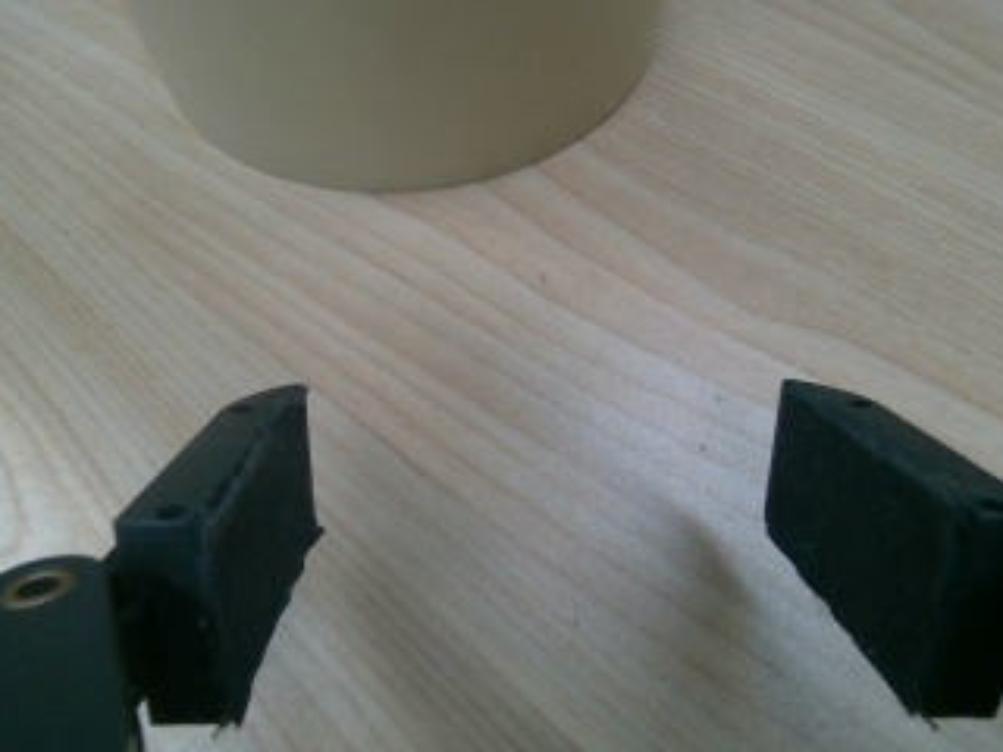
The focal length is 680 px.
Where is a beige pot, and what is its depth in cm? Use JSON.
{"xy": [365, 95], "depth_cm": 13.2}
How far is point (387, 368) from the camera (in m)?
0.133
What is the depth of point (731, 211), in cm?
15.0
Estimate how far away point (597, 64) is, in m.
0.147
